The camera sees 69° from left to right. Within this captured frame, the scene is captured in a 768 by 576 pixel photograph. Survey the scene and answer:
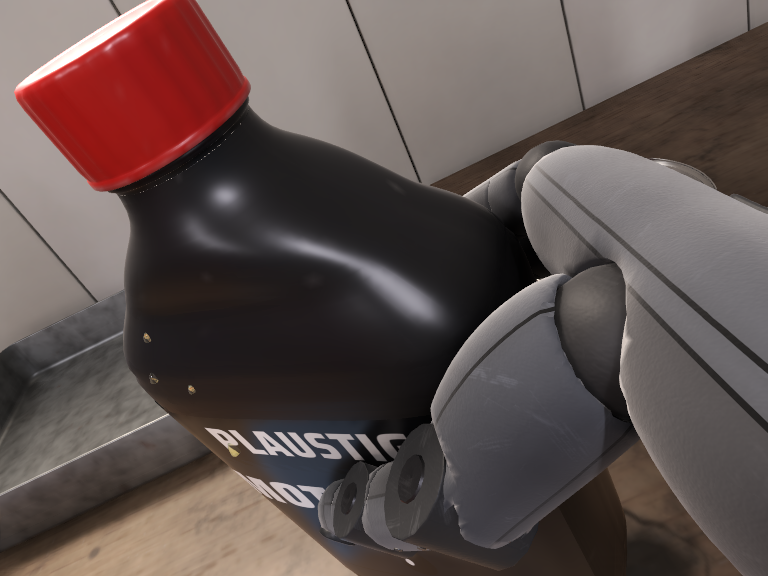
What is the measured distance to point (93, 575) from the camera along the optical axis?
1.208 feet

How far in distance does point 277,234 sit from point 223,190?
0.014m

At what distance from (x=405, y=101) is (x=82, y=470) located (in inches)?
18.15

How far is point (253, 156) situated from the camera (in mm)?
115

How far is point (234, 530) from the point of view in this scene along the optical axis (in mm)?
351

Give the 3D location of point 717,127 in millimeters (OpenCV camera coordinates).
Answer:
(294, -141, 495)

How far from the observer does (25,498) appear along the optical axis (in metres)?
0.398

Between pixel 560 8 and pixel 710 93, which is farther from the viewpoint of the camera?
pixel 560 8

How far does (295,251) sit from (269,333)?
0.073ft

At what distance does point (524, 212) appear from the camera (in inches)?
4.67

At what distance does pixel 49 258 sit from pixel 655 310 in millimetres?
677

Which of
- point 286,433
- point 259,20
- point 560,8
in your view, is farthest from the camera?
point 560,8

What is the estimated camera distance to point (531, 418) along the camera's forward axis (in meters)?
0.086

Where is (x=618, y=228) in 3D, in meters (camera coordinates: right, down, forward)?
(0.037, -0.009, 0.088)

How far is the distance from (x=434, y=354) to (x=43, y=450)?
526 millimetres

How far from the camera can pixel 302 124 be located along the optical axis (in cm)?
60.2

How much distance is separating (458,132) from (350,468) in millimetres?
550

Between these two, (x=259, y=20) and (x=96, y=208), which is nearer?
(x=259, y=20)

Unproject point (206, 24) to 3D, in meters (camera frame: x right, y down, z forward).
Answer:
(-0.034, -0.051, 0.108)

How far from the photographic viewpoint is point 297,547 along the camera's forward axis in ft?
1.059

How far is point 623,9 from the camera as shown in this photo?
612mm

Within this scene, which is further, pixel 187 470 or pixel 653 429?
pixel 187 470

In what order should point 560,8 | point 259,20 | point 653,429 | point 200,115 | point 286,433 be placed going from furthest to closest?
point 560,8 > point 259,20 > point 286,433 > point 200,115 > point 653,429
